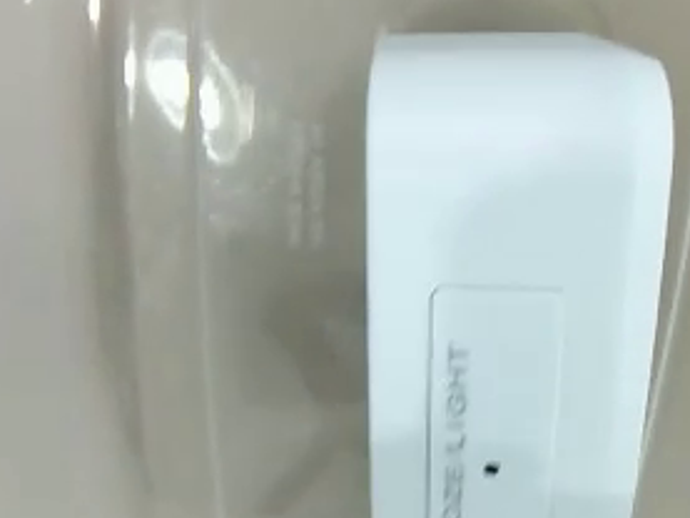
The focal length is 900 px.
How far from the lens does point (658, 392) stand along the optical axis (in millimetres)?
223

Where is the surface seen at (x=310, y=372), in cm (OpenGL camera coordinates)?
(-0.9, -2.9, -22.9)

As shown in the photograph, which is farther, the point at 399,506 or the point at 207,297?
the point at 207,297

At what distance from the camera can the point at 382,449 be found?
0.150 meters

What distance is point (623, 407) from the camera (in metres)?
0.144

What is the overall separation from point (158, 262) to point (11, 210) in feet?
0.143

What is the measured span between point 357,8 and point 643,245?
0.094m

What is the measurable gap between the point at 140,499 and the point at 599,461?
14.4 cm

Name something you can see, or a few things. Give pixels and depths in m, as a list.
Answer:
- bare white clock (511,362): 0.142 m

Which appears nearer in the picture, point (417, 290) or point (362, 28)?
point (417, 290)

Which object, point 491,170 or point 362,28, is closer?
point 491,170

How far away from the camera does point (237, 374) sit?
0.231 meters

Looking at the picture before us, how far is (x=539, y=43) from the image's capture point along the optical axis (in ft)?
0.486

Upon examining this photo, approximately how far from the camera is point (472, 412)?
14.5 cm

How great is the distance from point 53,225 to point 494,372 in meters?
0.121

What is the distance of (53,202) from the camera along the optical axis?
0.698 ft

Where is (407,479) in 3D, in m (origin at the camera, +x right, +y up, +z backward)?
(0.010, -0.037, -0.151)

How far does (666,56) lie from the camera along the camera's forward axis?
19.7cm
